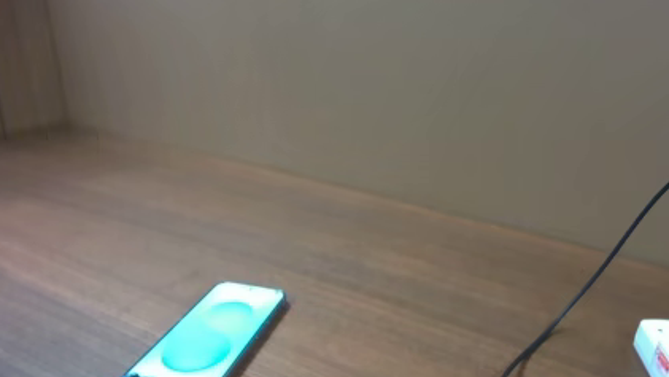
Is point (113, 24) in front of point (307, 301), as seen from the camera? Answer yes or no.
No.

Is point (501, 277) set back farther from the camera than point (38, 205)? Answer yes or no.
No.

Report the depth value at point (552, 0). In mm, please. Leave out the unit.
526

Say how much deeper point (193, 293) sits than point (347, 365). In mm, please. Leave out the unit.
97

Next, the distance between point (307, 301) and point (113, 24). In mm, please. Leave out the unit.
663

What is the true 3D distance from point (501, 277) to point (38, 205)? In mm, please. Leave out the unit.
552

